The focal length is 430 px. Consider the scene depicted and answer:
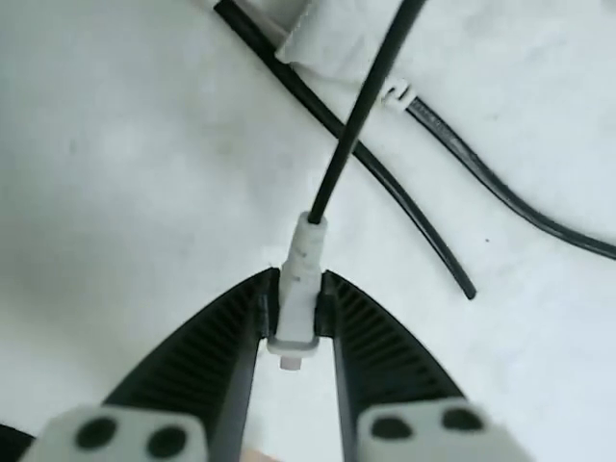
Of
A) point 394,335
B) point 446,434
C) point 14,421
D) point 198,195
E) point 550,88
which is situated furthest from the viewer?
point 14,421

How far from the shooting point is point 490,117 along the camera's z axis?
0.416 feet

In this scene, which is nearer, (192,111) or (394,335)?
(394,335)

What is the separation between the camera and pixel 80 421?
0.071 meters

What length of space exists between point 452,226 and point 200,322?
8.9 cm

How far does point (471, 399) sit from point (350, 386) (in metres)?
0.127

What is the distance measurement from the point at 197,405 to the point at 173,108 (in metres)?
0.086

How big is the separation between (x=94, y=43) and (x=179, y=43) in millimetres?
23

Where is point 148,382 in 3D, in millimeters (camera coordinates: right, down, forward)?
(-33, 30, 85)

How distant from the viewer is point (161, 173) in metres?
0.140

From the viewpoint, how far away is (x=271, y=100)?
0.413ft

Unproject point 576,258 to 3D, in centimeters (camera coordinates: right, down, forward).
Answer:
(9.1, 1.0, 15.3)

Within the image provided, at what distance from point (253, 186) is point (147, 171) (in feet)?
0.111

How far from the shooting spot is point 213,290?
0.164 m

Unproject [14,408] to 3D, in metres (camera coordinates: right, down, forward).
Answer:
(-0.142, 0.083, 0.202)

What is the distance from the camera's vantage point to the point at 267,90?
125mm

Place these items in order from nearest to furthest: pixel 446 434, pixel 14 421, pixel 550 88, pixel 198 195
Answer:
pixel 446 434 < pixel 550 88 < pixel 198 195 < pixel 14 421

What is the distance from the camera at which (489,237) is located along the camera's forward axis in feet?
0.490

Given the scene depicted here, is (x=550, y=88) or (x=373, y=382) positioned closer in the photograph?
(x=373, y=382)

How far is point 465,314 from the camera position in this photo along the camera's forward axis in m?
0.168

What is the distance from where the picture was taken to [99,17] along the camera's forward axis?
115 mm

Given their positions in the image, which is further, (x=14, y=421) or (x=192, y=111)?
(x=14, y=421)
